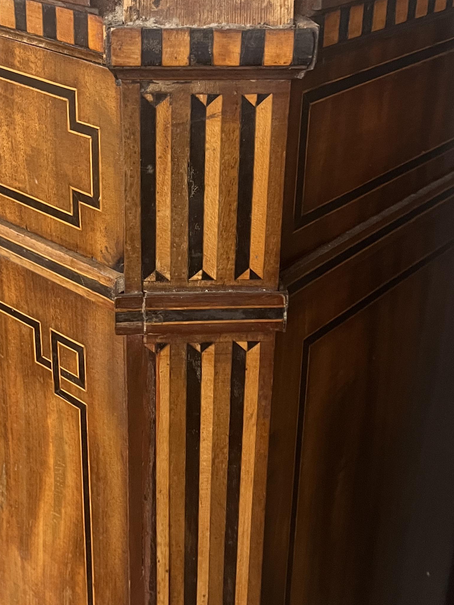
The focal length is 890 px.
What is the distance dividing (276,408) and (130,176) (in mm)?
189

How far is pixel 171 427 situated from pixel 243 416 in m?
0.04

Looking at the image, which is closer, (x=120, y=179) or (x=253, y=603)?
(x=120, y=179)

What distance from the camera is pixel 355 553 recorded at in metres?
0.77

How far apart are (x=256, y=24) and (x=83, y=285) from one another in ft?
0.63

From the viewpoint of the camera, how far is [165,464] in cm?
57

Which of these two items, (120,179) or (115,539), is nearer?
(120,179)

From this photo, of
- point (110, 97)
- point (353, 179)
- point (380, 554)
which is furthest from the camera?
point (380, 554)

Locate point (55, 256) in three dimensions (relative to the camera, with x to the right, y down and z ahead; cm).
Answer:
(-11, -3, 54)

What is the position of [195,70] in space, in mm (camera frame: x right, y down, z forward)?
(-16, -118, 445)

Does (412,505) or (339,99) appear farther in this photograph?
(412,505)

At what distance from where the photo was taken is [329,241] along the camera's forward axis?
1.88 feet

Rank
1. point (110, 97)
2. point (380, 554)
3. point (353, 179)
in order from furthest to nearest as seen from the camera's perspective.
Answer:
point (380, 554) > point (353, 179) > point (110, 97)

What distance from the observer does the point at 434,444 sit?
0.86 meters

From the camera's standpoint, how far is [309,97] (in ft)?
1.63

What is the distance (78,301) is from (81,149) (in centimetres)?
10

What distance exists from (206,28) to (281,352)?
220 millimetres

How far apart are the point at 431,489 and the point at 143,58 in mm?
596

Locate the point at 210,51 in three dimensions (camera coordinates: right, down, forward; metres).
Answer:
(-0.01, -0.13, 0.44)

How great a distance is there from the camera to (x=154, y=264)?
51 centimetres

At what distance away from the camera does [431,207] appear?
0.68m

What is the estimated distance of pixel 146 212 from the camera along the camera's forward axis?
49 cm

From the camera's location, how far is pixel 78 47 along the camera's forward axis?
46 centimetres
